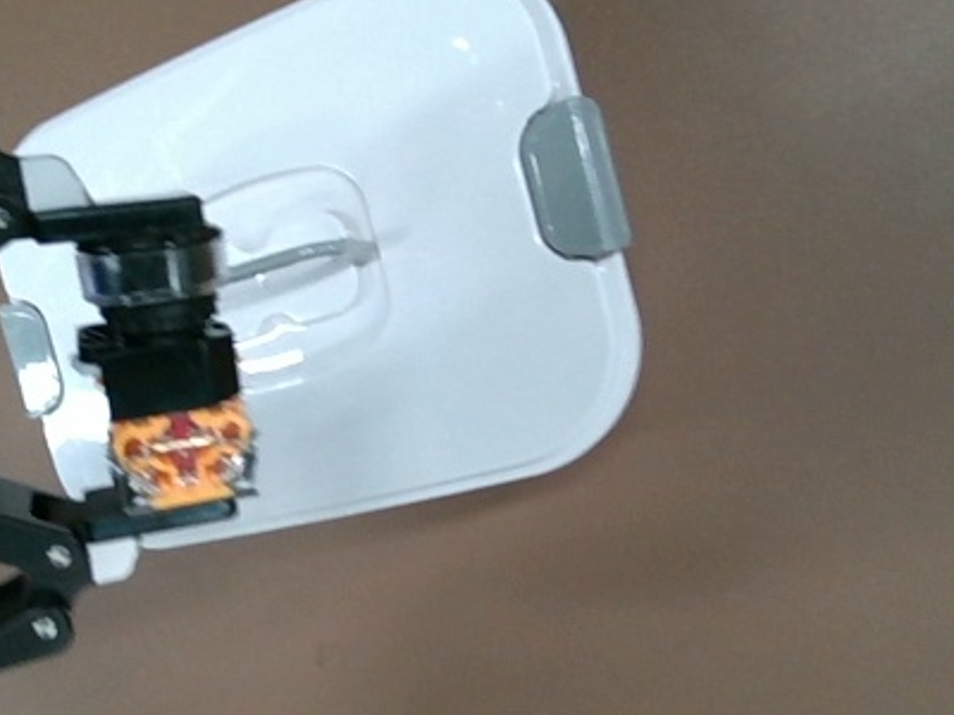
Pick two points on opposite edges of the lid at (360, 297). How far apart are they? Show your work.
True span ≈ 23.7 cm
Opposite edges: (267, 16), (426, 496)
Apparent span = √((426 - 267)² + (496 - 16)²) = 506 px
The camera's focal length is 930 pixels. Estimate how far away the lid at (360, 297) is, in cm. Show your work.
Distance = focal length · true span / apparent span = 930 · 23.7 / 506 = 43.6 cm
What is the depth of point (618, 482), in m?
0.554
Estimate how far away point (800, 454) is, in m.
0.513
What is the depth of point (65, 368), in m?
0.509
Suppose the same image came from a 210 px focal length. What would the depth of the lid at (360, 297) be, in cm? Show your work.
Distance = focal length · true span / apparent span = 210 · 23.7 / 506 = 9.8 cm
